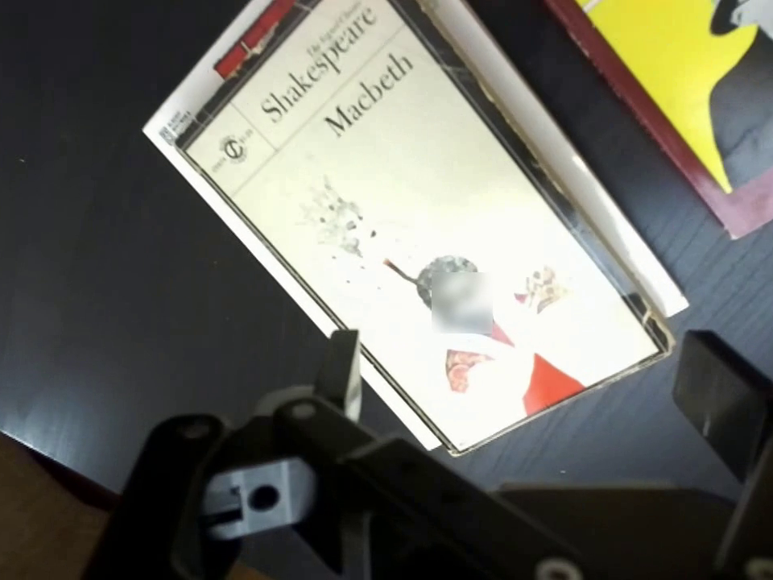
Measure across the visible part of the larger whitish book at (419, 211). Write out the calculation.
Physical size ≈ 13.5 cm
Edges: (306, 313), (539, 106)
Size in the image = √((539 - 306)² + (313 - 106)²) = 312 px
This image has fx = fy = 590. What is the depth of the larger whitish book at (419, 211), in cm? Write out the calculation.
Distance from the camera = focal length × physical size / size in the image = 590 × 13.5 / 312 = 25.5 cm
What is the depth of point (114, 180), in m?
0.273
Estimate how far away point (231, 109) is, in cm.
24.5
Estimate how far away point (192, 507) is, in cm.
8.9
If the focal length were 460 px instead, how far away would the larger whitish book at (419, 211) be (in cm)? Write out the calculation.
Distance from the camera = focal length × physical size / size in the image = 460 × 13.5 / 312 = 19.9 cm
